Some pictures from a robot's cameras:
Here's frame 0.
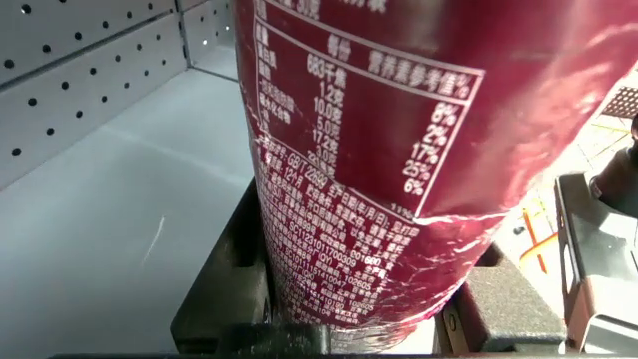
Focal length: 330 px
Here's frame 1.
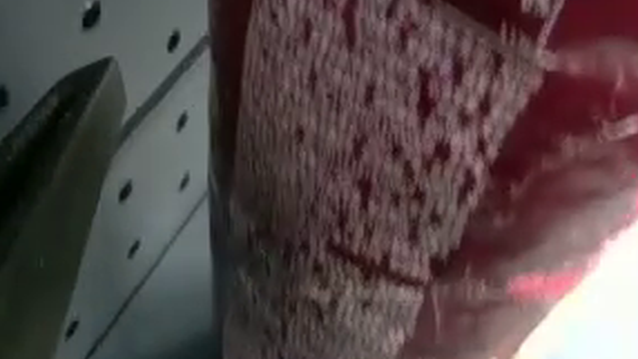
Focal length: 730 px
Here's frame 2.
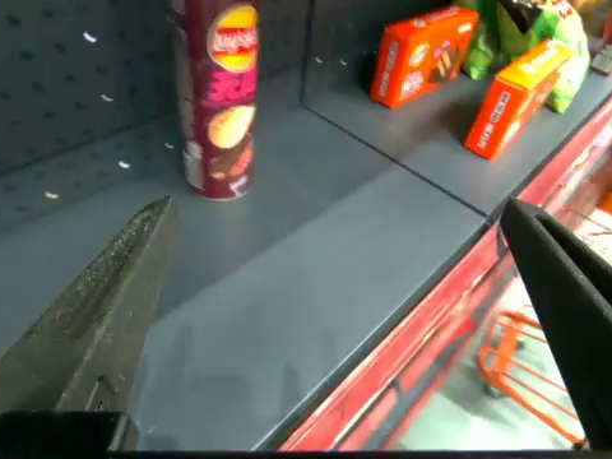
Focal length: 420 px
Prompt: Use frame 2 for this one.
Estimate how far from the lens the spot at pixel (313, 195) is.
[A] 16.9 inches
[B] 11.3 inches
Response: [A]

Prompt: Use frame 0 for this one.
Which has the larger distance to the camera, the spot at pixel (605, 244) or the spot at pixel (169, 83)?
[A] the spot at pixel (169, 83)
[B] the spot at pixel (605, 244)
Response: [B]

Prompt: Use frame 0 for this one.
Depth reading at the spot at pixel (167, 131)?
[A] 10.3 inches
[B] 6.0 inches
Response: [A]

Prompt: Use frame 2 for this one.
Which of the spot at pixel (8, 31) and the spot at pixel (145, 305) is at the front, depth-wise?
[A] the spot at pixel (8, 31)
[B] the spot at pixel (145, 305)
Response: [B]

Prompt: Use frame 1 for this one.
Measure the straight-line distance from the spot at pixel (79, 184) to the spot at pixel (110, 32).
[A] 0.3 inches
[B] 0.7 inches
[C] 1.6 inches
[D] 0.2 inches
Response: [C]

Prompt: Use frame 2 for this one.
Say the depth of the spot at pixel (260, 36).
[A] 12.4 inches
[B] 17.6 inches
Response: [B]

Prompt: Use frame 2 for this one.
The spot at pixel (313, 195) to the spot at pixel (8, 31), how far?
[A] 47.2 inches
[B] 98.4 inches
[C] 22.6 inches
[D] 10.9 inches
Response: [D]

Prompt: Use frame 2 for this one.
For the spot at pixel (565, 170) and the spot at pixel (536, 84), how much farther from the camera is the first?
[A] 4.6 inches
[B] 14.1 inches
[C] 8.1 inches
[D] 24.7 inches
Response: [A]

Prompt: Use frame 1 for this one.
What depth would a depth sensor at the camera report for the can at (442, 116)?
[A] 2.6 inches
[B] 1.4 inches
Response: [A]

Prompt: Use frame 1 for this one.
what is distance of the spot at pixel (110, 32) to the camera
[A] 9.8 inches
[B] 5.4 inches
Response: [B]

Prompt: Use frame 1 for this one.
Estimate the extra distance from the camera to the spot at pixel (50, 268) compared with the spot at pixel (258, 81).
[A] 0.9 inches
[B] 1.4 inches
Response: [A]

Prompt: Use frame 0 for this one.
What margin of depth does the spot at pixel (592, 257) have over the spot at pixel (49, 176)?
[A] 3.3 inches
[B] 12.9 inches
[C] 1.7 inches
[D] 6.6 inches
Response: [D]

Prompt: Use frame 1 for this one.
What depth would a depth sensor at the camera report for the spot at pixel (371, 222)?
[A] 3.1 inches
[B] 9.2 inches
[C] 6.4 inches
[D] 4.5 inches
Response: [A]

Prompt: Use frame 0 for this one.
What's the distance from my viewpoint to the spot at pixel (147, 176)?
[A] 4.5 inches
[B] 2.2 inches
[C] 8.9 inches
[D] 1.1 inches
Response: [C]

